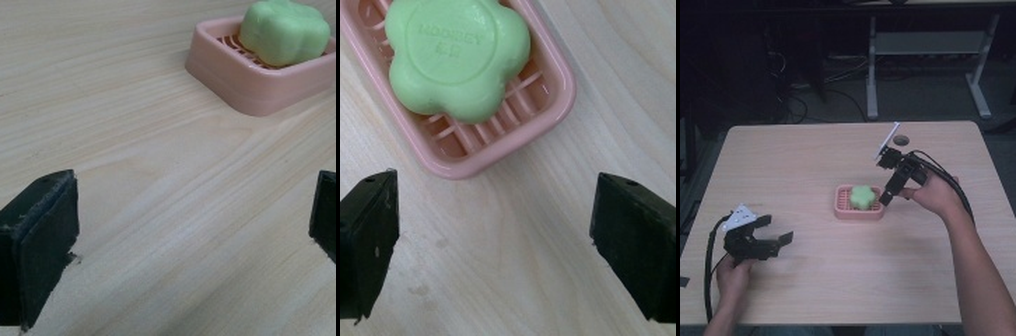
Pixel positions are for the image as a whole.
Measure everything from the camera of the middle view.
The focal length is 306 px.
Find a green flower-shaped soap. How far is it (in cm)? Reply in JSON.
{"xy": [458, 54], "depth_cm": 12.6}
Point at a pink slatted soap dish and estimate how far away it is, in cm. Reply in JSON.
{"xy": [498, 143], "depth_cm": 14.6}
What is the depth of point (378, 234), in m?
0.079
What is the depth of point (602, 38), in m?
0.170
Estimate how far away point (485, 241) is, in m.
0.180
